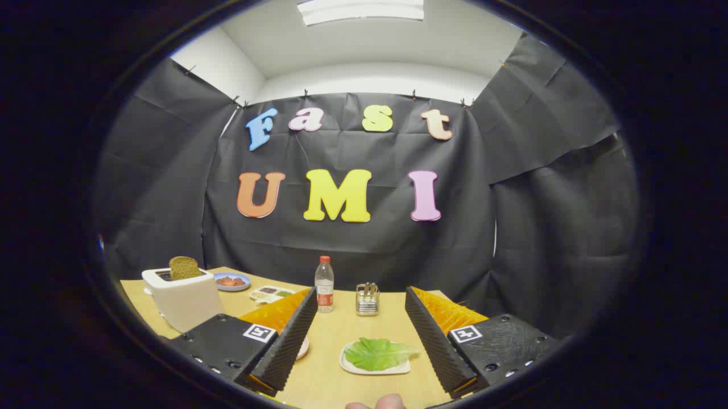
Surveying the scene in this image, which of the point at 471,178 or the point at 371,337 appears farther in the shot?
the point at 471,178

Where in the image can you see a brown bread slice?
(185, 267)

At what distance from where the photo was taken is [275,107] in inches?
40.89

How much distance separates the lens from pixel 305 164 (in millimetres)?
1012

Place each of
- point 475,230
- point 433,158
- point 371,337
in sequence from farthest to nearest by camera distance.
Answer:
point 433,158, point 475,230, point 371,337

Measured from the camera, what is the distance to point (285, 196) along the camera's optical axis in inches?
38.49

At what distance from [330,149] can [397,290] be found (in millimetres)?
1005

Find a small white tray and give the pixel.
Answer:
(348, 365)

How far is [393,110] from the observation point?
106.1 cm

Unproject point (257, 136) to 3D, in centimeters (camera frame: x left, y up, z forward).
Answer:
(78.3, 57.7, 101.2)

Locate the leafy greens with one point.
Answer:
(378, 353)

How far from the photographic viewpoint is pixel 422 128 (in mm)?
1036

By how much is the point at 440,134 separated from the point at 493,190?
0.51 meters

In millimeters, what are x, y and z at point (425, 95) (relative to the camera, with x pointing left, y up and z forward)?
(-415, 964, 1067)

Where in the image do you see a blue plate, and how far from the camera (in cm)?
(238, 288), 52.9 cm

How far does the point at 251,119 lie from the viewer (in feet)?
3.33

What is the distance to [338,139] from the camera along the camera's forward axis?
1035 mm

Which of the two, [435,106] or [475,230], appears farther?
[435,106]

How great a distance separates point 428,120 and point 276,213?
1162 millimetres

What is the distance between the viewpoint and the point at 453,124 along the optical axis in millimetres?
1023

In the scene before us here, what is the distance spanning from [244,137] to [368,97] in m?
0.95

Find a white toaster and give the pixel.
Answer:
(185, 300)
